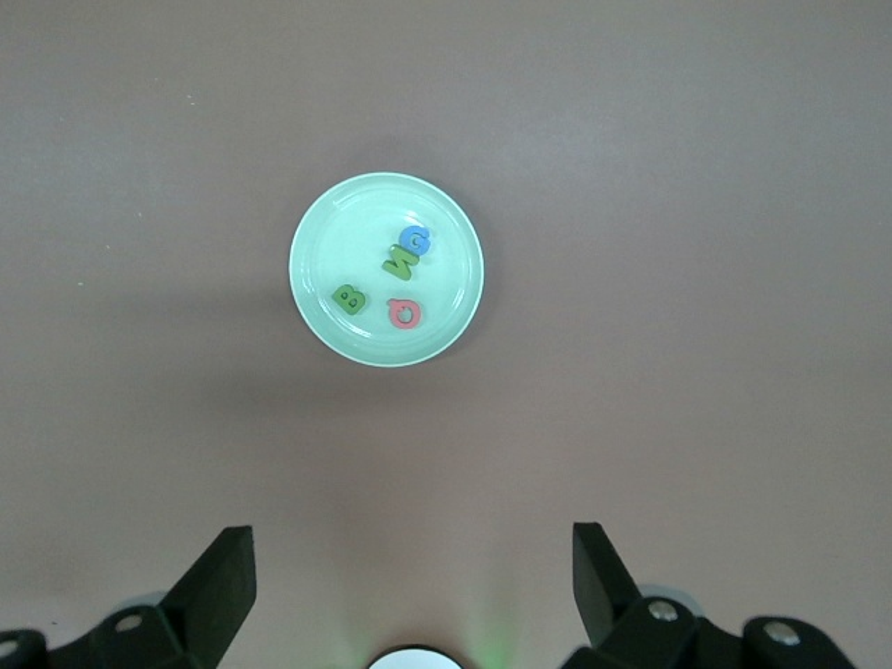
**From where the fingers are now, what move reaches the green plate near [385, 268]? Give all three directions. Tell me briefly.**
Should be 5.2 cm left, 8.4 cm up and 41.8 cm forward.

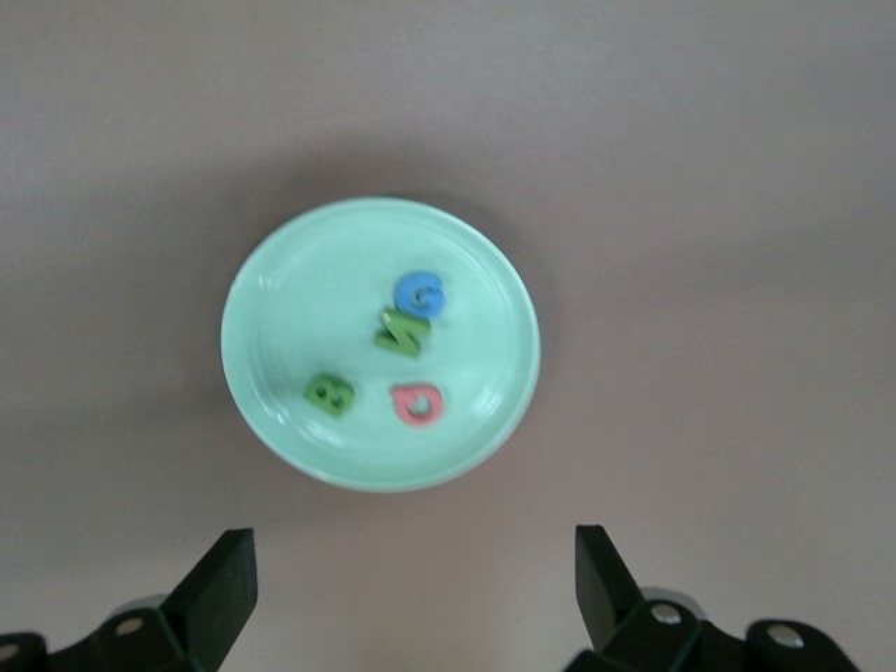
**From where the fingers are now, what move reaches the green plate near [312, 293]? Give all three directions. Tell me briefly.**
Should be 7.6 cm left, 6.7 cm up and 19.1 cm forward.

